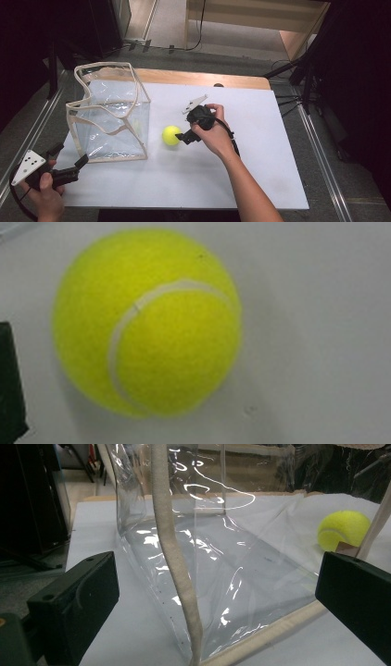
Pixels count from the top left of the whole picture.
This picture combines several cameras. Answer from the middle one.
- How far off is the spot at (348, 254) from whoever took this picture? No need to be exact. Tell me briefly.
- 21 cm from the camera.
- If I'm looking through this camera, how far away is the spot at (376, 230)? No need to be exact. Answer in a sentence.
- I'd estimate 21 cm.
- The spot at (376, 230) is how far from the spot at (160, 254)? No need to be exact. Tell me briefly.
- Approximately 13 cm.
